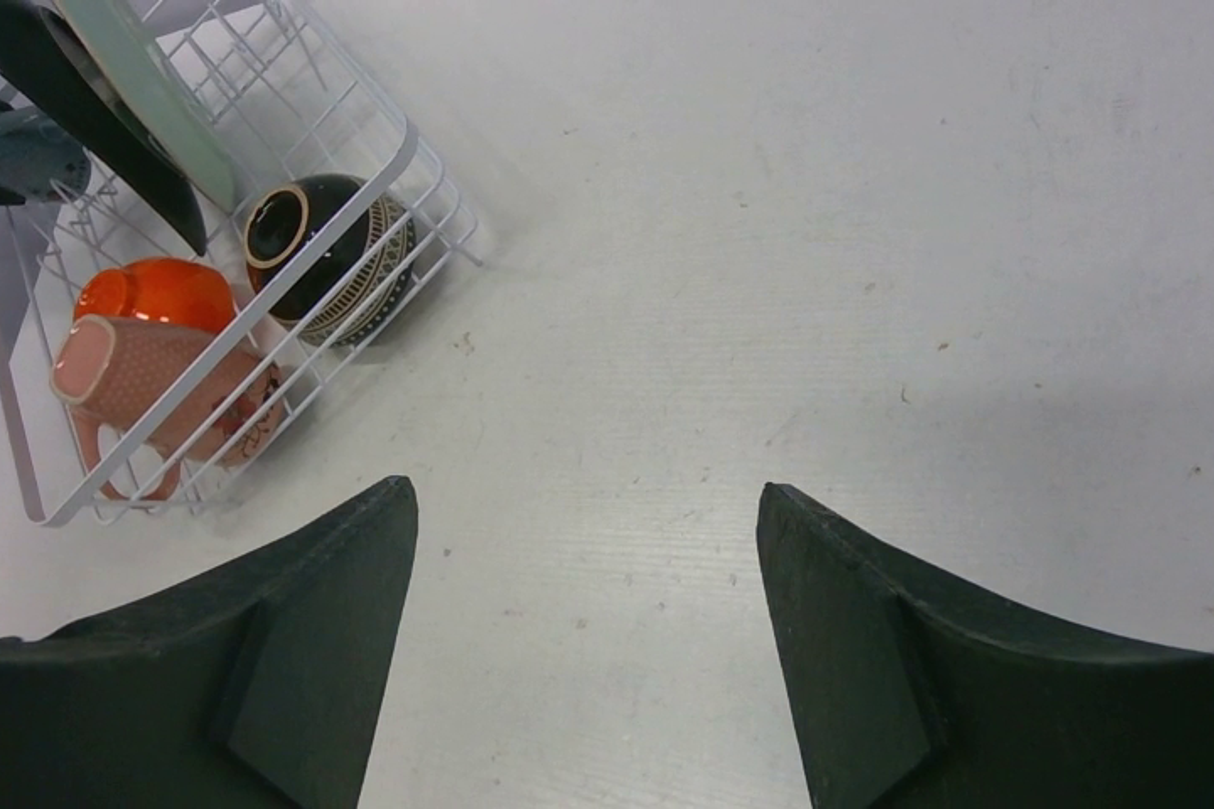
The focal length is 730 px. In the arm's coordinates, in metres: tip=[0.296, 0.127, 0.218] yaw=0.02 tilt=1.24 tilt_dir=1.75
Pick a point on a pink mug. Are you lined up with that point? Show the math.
Pink mug: at (125, 354)
Spot straight below the gripper: (790, 580)
Error right in the picture ≈ -0.319 m
Error up in the picture ≈ 0.121 m
Picture right, in the arm's axes = (cos(yaw), sin(yaw)) = (cos(0.02), sin(0.02)) = (1.000, 0.020)
Picture up, in the arm's axes = (-sin(yaw), cos(yaw)) = (-0.020, 1.000)
Move = error right × picture right + error up × picture up = -0.319 × (1.000, 0.020) + 0.121 × (-0.020, 1.000) = (-0.321, 0.115) m
New position = tip + move = (0.296, 0.127) + (-0.321, 0.115) = (-0.025, 0.242) m
Distance to move = √((-0.321)² + 0.115²) = 0.341 m
Lined up (within 0.02 m)? 0.341 ≥ 0.02, so no
